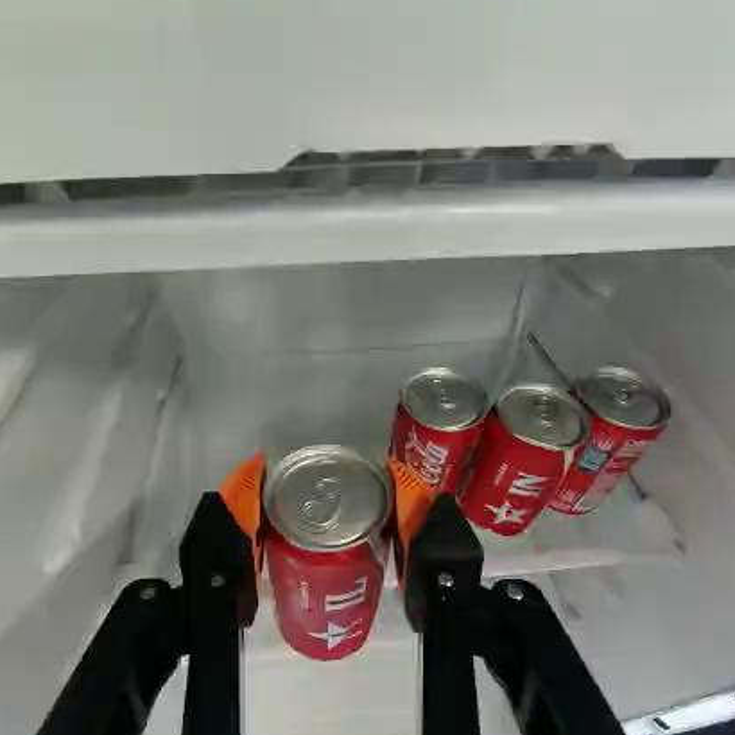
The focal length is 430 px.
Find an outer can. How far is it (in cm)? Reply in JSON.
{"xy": [612, 441], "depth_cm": 25.7}
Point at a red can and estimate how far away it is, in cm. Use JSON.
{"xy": [328, 578], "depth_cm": 16.4}
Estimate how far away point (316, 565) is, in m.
0.16
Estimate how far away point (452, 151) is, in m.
0.10
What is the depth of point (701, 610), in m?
0.29
